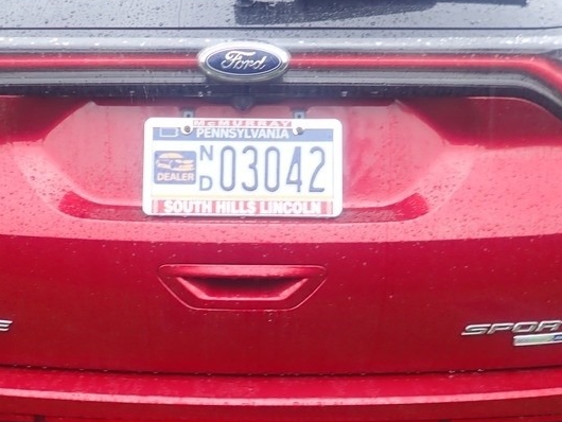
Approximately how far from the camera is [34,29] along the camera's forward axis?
1.54 metres

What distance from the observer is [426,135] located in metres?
1.57

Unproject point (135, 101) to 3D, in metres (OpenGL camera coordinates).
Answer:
(-0.26, 0.20, -1.54)

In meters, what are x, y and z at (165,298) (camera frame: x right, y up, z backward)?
(-0.21, -0.16, -1.52)

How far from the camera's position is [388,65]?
60.4 inches

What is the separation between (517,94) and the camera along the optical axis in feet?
5.11

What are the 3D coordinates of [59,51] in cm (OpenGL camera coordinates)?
(-39, 28, -151)

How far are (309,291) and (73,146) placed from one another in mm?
500

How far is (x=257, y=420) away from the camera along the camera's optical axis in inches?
62.0

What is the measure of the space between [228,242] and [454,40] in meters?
0.54

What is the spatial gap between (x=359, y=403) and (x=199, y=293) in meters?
0.36

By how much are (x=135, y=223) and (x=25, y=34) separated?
397 millimetres

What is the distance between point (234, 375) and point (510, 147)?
2.14 ft

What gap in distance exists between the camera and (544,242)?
1547 mm

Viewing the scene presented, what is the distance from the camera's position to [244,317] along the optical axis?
1530 millimetres

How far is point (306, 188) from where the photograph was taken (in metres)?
1.54

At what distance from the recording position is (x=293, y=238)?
1514 mm

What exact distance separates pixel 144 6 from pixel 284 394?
0.77 metres
